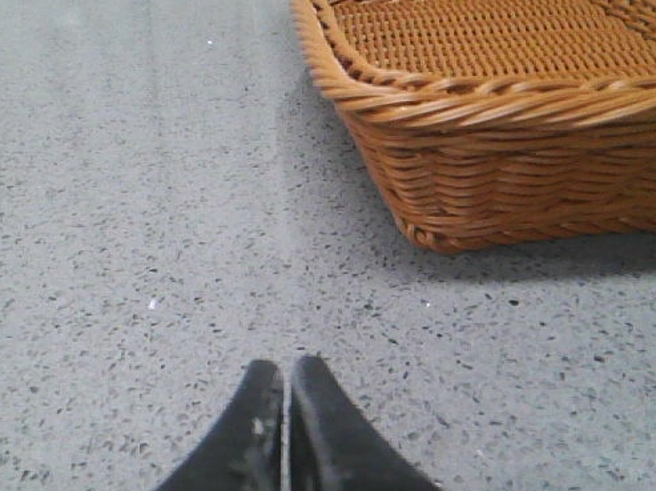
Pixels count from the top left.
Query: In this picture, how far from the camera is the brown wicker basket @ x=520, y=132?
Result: 17.2 cm
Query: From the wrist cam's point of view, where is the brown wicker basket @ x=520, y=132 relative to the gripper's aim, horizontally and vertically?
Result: 6.4 cm to the right, 4.0 cm up
